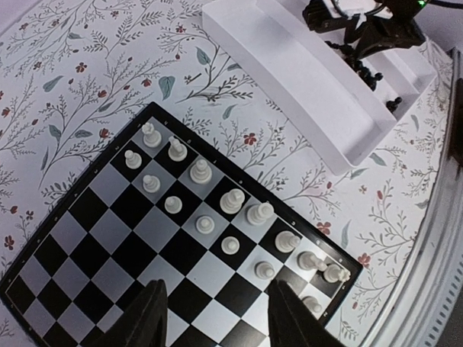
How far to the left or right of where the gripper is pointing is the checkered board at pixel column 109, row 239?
left: 99 mm

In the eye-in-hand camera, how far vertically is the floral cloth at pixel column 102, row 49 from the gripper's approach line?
up: 91 mm

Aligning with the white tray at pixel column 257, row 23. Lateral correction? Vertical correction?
right: 56 mm, up: 120 mm

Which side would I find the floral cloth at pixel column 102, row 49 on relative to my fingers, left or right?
left

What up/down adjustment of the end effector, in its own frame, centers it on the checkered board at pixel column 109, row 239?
down: 72 mm

